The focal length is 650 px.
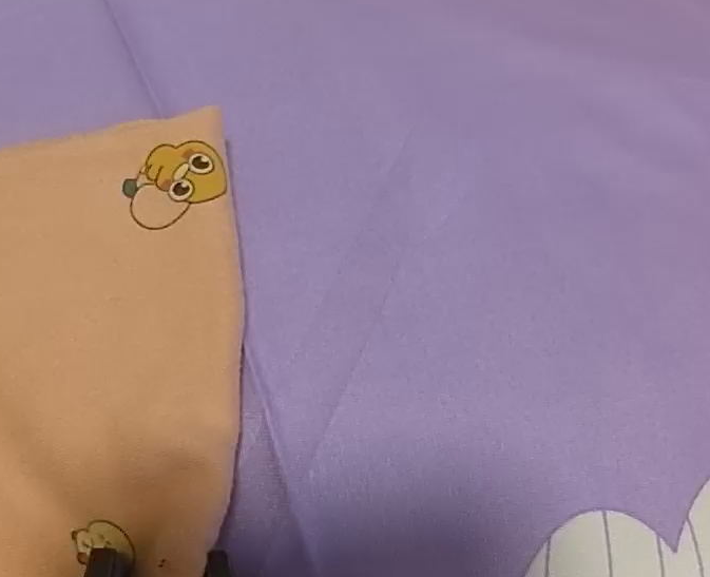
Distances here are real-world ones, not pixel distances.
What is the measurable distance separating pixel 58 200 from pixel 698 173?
186 mm

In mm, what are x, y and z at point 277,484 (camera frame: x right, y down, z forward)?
(-13, 36, 115)

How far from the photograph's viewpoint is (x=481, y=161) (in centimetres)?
17.4

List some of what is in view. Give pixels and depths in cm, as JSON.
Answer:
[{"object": "sheet", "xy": [541, 212], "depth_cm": 16.4}]

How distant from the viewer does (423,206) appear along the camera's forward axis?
0.16 metres

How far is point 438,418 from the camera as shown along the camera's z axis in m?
0.13

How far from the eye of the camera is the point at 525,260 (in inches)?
6.05

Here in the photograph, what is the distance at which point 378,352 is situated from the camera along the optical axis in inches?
5.28

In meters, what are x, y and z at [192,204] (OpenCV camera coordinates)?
(-0.037, -0.020, 0.147)

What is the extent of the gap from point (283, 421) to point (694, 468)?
91 mm

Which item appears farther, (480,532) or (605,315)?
(605,315)

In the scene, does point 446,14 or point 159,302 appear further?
point 446,14

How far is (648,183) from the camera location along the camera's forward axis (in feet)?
0.58

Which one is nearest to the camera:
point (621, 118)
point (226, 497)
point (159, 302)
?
point (226, 497)

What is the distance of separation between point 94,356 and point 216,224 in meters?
0.04

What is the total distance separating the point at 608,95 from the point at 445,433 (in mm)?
140

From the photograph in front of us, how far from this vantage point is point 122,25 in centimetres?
21.0

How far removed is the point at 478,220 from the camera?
0.16 metres
